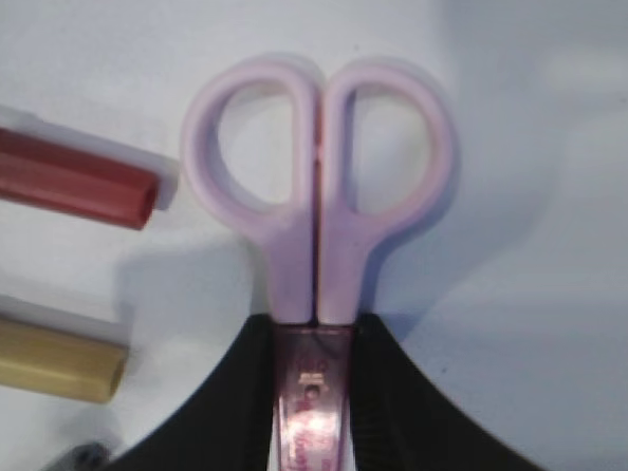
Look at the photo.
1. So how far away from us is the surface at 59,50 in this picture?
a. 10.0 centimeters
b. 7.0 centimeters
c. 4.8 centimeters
a. 10.0 centimeters
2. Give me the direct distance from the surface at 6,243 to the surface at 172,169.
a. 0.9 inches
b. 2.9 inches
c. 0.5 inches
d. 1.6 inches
d. 1.6 inches
